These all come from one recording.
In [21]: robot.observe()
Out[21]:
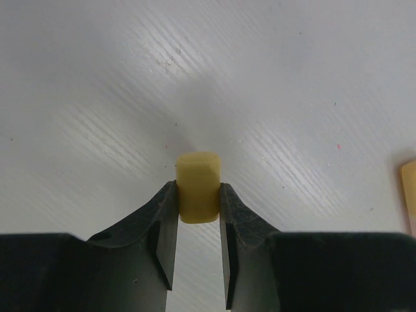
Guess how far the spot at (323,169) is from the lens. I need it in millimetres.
188 mm.

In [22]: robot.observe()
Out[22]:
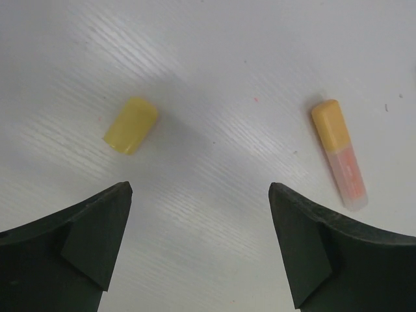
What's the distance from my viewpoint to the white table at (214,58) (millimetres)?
196 mm.

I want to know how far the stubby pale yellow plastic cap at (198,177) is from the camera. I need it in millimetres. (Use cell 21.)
134 mm.

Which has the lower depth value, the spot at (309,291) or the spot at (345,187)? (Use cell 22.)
The spot at (309,291).

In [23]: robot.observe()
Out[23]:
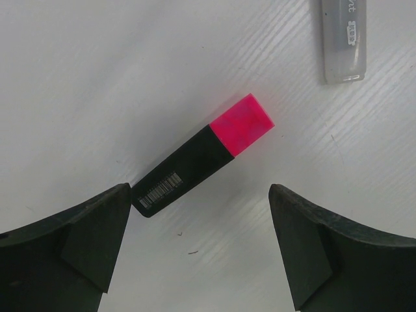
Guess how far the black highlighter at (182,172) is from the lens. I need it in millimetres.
162 mm.

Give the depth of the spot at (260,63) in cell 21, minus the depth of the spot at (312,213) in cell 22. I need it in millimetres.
72 mm.

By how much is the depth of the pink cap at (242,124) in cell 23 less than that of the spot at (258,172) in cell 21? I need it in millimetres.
31 mm.

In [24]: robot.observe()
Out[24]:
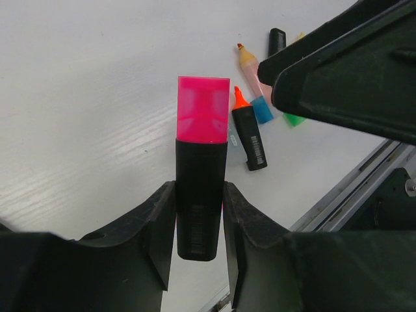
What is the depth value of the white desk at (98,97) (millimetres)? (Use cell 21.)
163 mm.

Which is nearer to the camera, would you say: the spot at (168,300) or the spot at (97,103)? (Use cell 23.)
The spot at (97,103).

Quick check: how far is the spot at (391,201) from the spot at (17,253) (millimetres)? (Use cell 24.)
427 mm.

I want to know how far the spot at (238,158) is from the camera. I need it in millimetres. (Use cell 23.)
174 mm.

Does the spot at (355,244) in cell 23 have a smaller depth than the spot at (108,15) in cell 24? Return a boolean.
True

